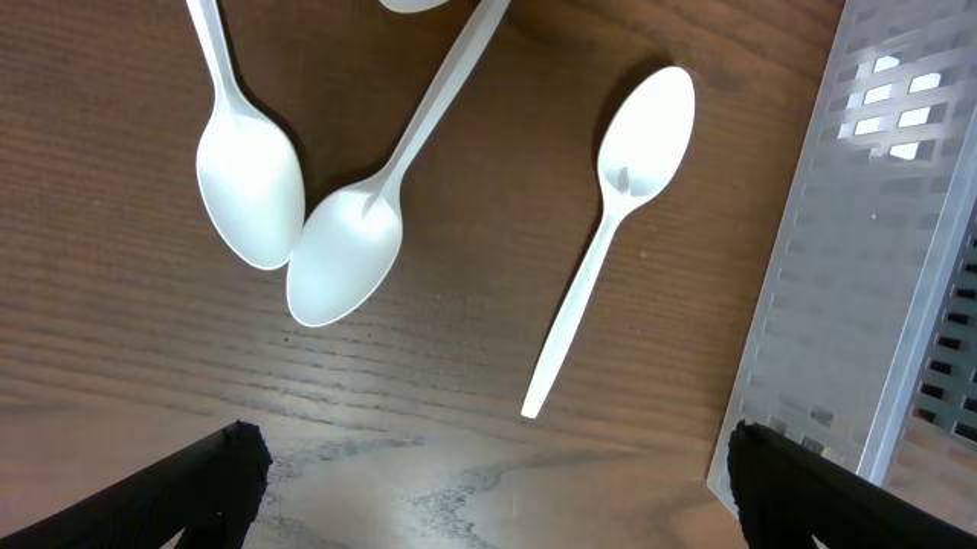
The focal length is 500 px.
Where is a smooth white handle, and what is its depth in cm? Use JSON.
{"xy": [582, 288], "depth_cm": 23.1}
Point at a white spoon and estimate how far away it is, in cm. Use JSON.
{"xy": [649, 131], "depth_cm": 21.8}
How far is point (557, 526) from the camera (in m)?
0.249
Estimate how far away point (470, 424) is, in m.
0.231
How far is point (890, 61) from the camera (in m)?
0.204
